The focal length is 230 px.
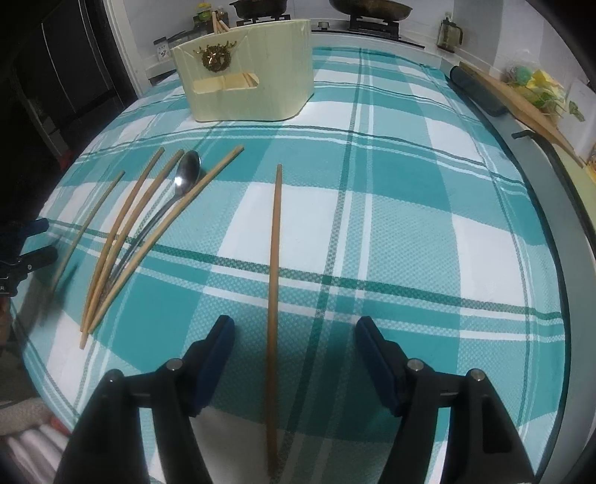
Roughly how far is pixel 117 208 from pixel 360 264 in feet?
0.838

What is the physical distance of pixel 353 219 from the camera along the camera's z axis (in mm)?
162

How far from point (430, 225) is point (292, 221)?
10.8 cm

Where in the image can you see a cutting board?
(522, 100)

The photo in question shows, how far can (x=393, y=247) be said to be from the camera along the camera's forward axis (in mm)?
149

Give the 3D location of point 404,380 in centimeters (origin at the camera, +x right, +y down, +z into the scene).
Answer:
(4.0, 4.5, 6.8)

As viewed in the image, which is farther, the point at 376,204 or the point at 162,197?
the point at 162,197

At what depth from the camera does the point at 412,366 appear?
7.2 cm

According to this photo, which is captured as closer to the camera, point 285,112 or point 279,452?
point 279,452

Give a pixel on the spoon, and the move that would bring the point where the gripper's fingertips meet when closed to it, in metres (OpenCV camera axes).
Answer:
(186,174), offset (-0.100, -0.112, 0.053)

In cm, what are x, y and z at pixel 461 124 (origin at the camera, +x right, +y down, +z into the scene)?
(25.4, -20.1, 23.2)

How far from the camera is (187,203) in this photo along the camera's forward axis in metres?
0.183

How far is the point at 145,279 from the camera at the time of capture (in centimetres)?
15.2

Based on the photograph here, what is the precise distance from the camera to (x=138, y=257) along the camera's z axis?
0.520 ft

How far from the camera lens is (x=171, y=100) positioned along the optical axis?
33.9cm

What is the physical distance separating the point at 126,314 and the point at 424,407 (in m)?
0.191

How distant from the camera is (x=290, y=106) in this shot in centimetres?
22.7

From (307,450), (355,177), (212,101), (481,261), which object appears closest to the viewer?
(307,450)

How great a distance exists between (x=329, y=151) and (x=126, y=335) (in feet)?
0.777
